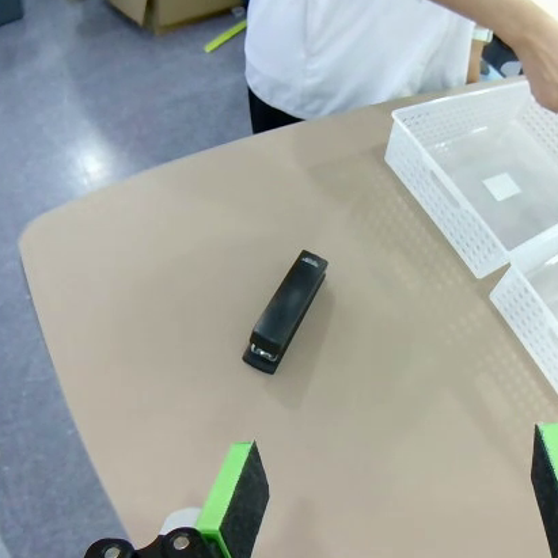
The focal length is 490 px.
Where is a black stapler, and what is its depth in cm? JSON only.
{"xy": [288, 312], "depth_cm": 42.0}
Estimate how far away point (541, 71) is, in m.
0.43
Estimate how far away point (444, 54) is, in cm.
69.1
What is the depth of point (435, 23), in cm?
61.8
